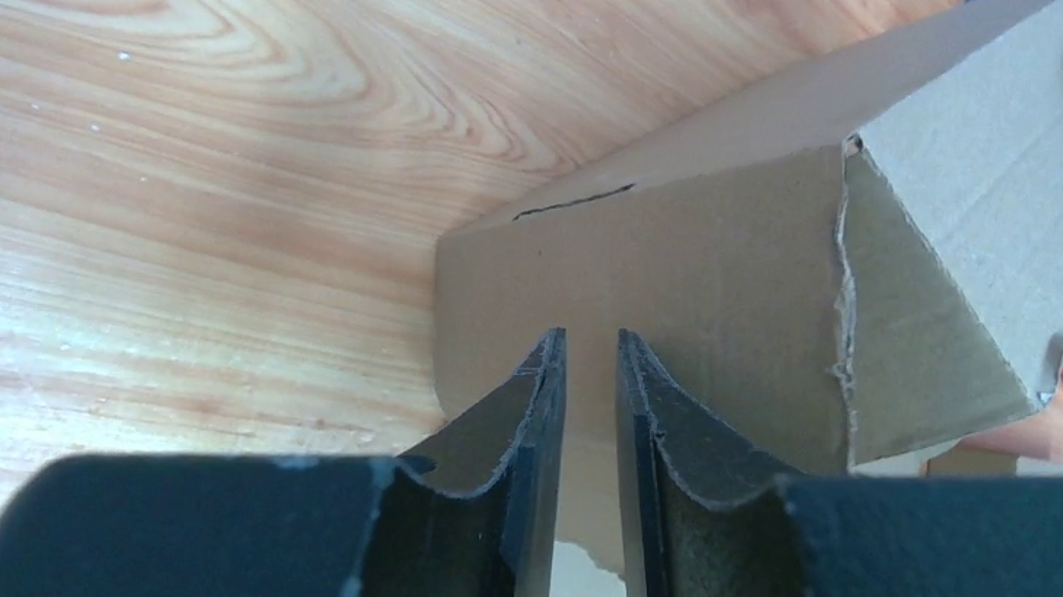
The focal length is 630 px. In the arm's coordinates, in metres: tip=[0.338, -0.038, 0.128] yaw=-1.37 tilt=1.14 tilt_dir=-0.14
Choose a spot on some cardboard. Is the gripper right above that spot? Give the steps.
Cardboard: at (853, 241)
Going straight down, the gripper lands at: (410, 344)
Error right in the picture: about 0.015 m
Error up in the picture: about 0.018 m
Picture right, in the arm's axes = (cos(yaw), sin(yaw)) = (cos(-1.37), sin(-1.37)) = (0.199, -0.980)
Picture up, in the arm's axes = (-sin(yaw), cos(yaw)) = (0.980, 0.199)
Move = error right * picture right + error up * picture up = 0.015 * (0.199, -0.980) + 0.018 * (0.980, 0.199) = (0.021, -0.011) m
New position = tip + move = (0.338, -0.038) + (0.021, -0.011) = (0.359, -0.049) m
Distance to move = sqrt(0.021^2 + (-0.011)^2) = 0.024 m
Lined up (within 0.02 m)? 0.024 >= 0.02, so no
